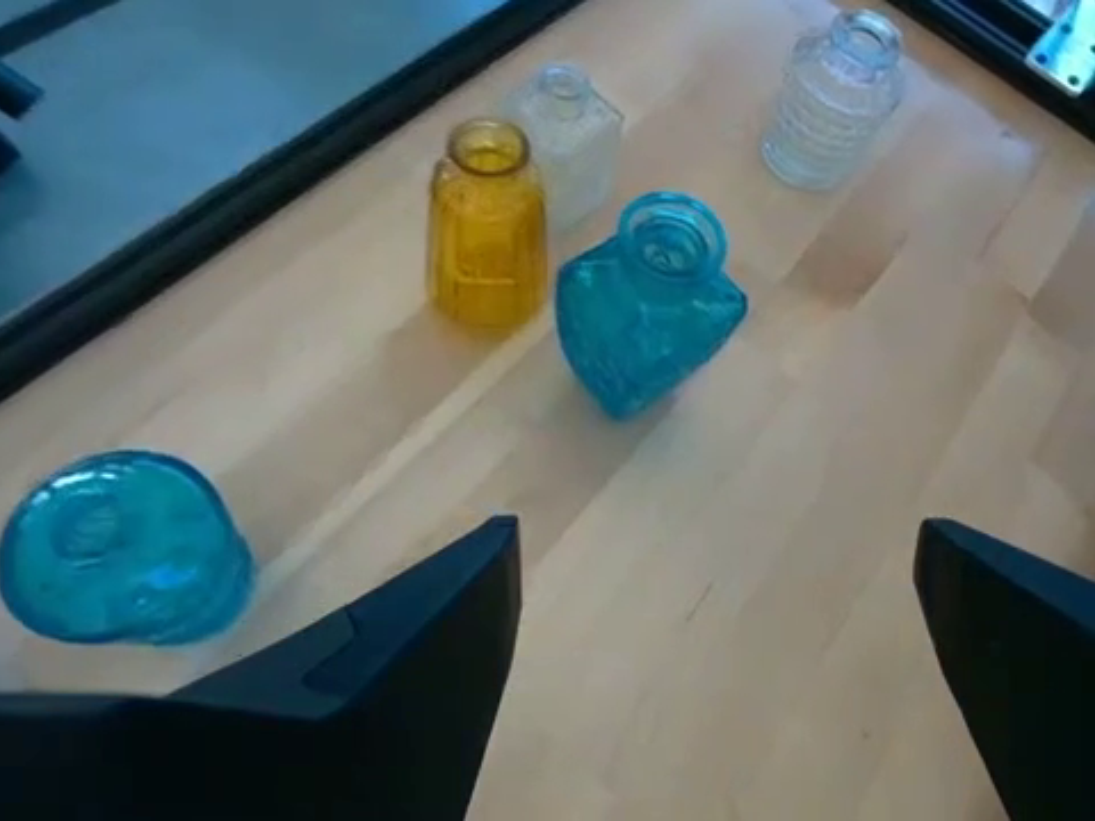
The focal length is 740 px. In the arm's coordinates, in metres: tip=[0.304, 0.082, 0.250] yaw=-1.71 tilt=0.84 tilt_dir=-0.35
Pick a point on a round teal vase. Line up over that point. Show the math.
Round teal vase: pixel (119, 548)
Spot straight below the gripper: (548, 712)
Error right in the image ≈ -0.157 m
Error up in the image ≈ 0.042 m
Image right, in the arm's axes = (cos(yaw), sin(yaw)) = (cos(-1.71), sin(-1.71)) = (-0.139, -0.990)
Image up, in the arm's axes = (-sin(yaw), cos(yaw)) = (0.990, -0.139)
Move = error right * image right + error up * image up = -0.157 * (-0.139, -0.990) + 0.042 * (0.990, -0.139) = (0.063, 0.150) m
Goal = tip + move = (0.304, 0.082) + (0.063, 0.150) = (0.367, 0.232) m
Length of the move = sqrt(0.063^2 + 0.150^2) = 0.163 m
Lined up to begin with (within 0.02 m)? 0.163 >= 0.02, so no
